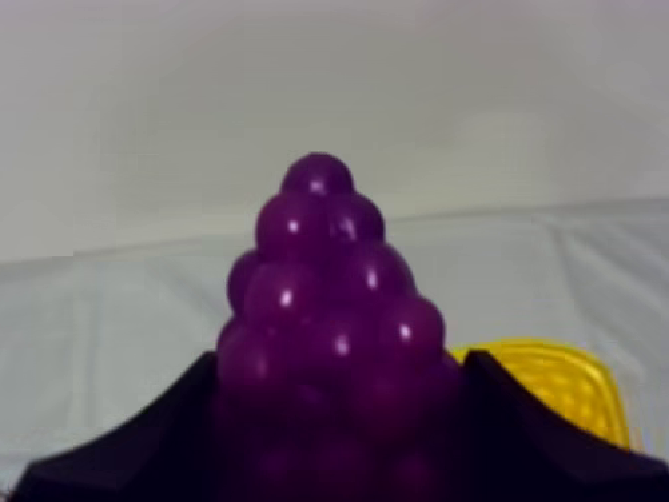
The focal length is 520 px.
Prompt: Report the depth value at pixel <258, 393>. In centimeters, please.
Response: Pixel <258, 393> sits about 9.9 cm away.

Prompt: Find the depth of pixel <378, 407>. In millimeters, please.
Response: Pixel <378, 407> sits about 96 mm away.

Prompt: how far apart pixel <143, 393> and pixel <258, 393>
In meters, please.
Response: Around 0.348 m, point to point.

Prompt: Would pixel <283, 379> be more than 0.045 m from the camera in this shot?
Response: Yep.

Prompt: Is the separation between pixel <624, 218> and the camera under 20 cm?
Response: Nope.

